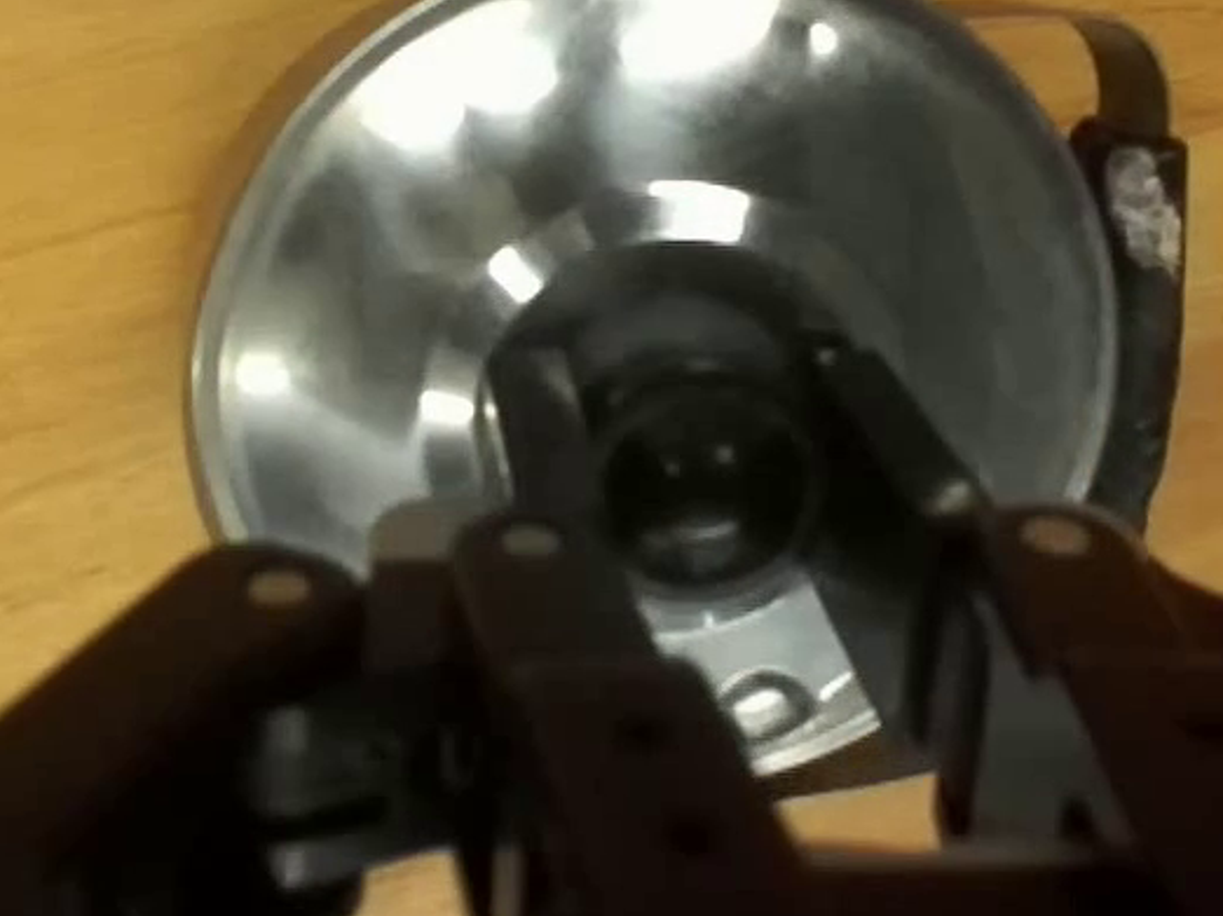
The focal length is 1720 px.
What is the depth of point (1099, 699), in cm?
10.2
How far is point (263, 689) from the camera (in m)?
0.109
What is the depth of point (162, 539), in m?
0.292
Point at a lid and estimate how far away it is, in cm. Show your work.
Location: (664, 87)
Edges: (208, 278), (1085, 192)
Span in pixels = √((1085 − 208)² + (278 − 192)²) = 881 px
Real span ≈ 9.2 cm
Depth = focal length × real span ÷ span in pixels = 1720 × 9.2 ÷ 881 = 18.0 cm
